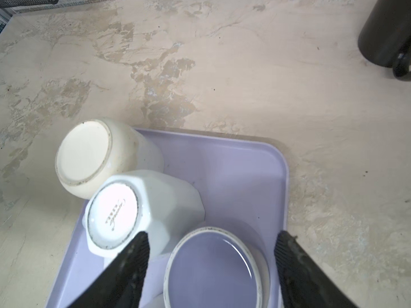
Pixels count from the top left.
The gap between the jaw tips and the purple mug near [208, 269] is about 0.06 metres.
